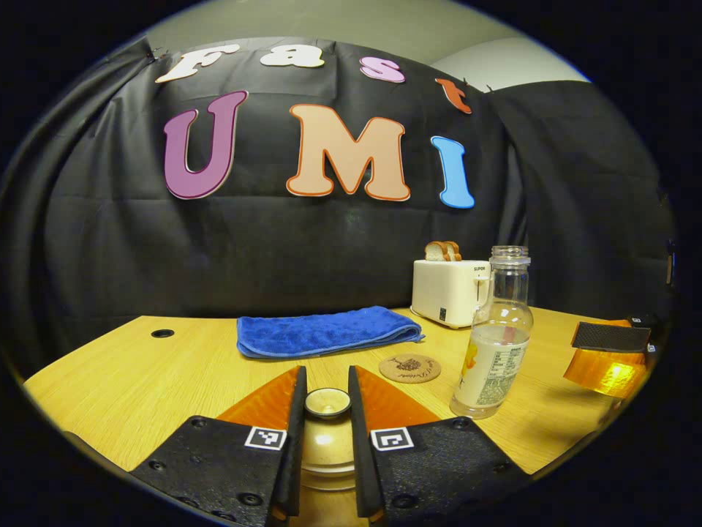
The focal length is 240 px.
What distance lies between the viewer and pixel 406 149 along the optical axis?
61.7 cm

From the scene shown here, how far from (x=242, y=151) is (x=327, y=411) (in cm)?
60.9

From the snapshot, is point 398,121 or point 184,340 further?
point 398,121

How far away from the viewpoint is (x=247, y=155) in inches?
18.95

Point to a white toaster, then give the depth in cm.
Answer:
(450,291), 45.6 cm

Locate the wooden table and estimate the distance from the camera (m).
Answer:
(155, 381), 0.184 m

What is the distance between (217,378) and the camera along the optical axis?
0.24 meters

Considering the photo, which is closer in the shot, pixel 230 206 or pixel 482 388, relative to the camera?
pixel 482 388

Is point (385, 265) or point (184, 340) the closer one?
point (184, 340)

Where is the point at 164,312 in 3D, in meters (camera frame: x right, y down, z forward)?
(-0.480, 0.142, 0.453)

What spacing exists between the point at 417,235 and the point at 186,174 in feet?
2.10

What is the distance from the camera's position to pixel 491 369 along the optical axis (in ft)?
0.50

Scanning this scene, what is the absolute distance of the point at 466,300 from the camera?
441 mm

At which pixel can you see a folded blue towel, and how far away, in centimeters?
(325, 332), 37.2 centimeters

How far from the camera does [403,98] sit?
0.62m

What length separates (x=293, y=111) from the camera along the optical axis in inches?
19.68

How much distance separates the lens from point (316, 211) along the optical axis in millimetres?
551

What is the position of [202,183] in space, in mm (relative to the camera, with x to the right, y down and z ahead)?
(-349, -224, 451)

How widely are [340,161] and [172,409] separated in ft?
2.11

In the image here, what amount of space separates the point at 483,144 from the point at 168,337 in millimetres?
1223
